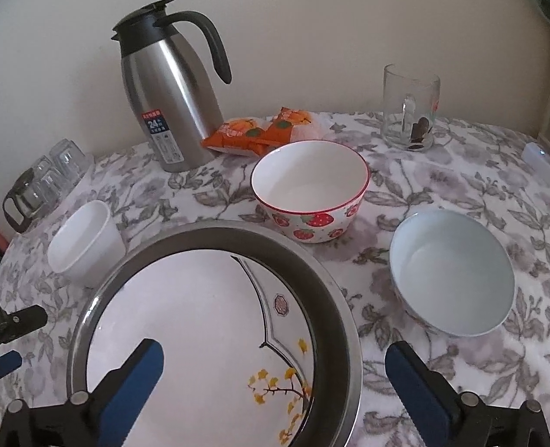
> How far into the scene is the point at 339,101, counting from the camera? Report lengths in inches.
Roughly 18.3 inches from the viewpoint.
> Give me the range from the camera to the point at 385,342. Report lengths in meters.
The camera is 0.184 meters from the point at 385,342.
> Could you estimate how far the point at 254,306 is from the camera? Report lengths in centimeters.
Looks like 18.6 centimeters.
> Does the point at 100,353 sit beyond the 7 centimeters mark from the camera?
yes
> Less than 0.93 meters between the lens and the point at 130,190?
yes
